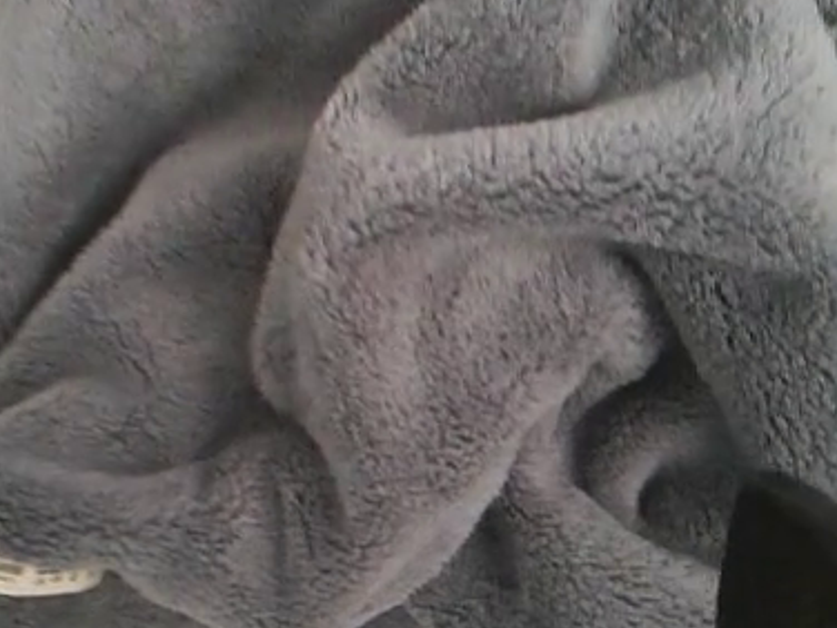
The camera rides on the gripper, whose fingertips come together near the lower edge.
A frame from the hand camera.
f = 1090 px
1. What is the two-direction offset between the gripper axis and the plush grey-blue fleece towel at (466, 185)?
It's 2.2 cm right and 2.9 cm up.
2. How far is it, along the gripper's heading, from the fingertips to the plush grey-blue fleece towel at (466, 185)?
Around 6.9 cm forward.
